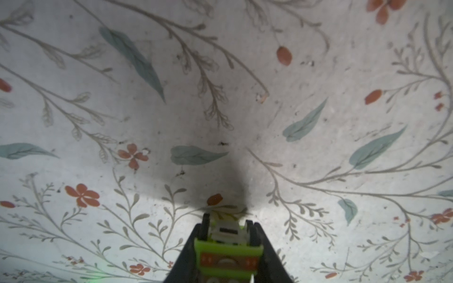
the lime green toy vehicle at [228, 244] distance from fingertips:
2 cm
